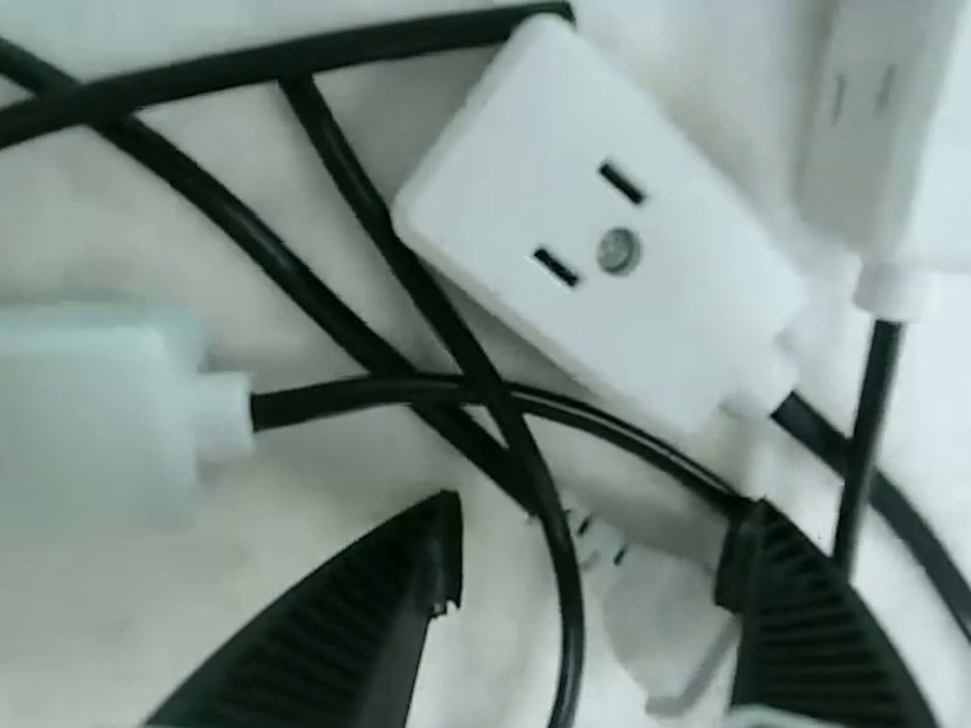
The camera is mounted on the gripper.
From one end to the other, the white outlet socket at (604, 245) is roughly 5.3 cm.
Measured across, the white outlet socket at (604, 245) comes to 2.9 cm.
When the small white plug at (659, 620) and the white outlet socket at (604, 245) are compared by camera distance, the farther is the small white plug.
